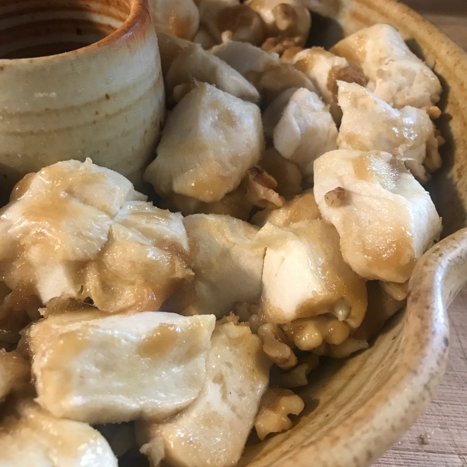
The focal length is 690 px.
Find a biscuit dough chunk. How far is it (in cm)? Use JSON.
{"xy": [119, 364], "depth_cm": 17.9}
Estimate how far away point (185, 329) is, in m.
0.187
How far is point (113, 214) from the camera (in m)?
0.202
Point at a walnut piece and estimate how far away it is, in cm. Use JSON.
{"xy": [277, 411], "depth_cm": 19.6}
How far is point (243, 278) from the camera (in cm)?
21.9
